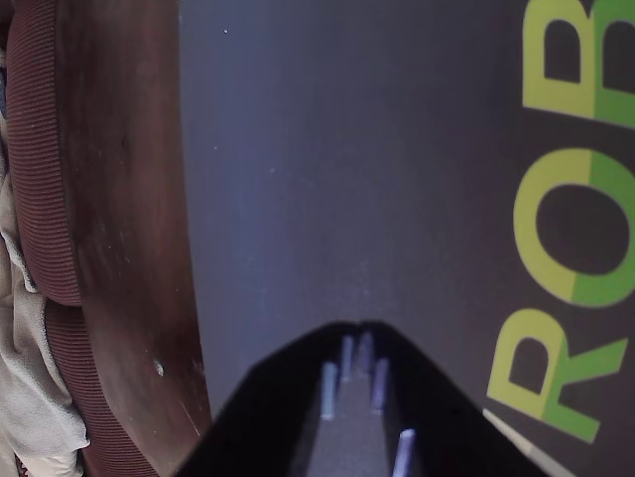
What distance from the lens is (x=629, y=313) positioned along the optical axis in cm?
8.6

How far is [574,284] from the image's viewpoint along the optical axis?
9.2cm

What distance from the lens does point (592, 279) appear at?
89 millimetres

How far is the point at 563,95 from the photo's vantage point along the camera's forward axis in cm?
8.5

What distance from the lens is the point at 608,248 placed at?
0.279 ft

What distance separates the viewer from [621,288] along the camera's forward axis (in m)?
0.086
